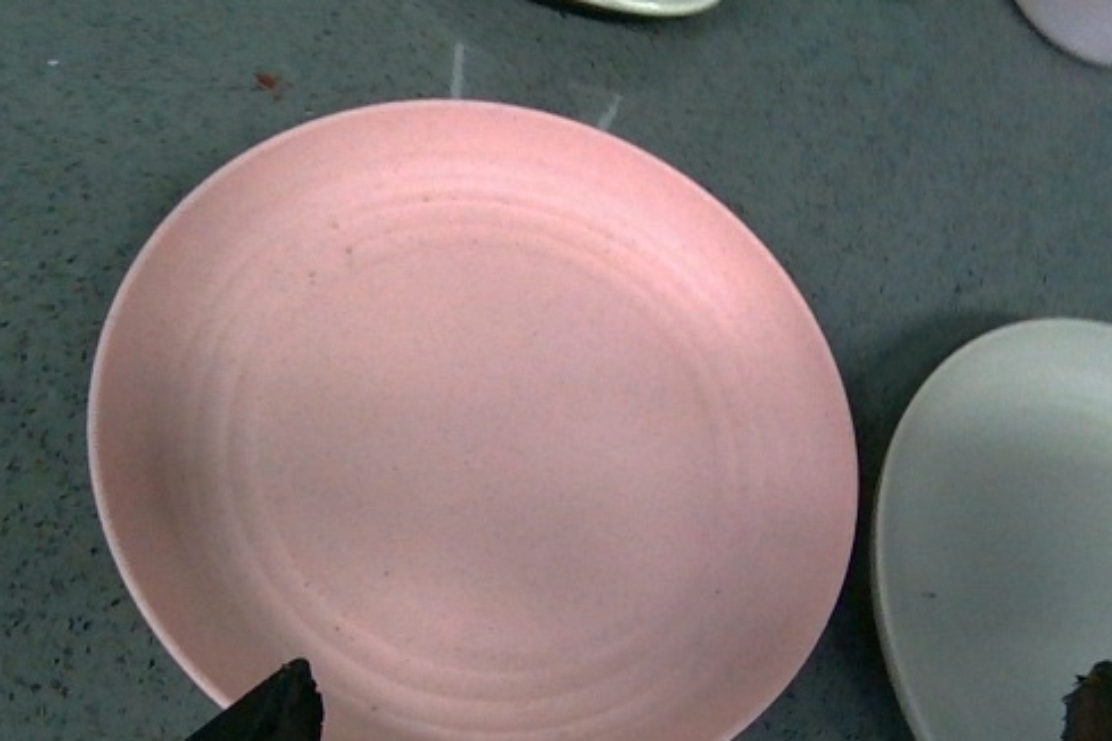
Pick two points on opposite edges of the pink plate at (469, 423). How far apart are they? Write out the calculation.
Physical span ≈ 21.5 cm
Edge pixels: (149, 244), (799, 664)
Span in pixels = sqrt((799 - 149)^2 + (664 - 244)^2) = 774 px
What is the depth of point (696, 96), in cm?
37.3
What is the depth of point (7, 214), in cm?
27.0
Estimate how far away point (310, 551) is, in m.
0.256
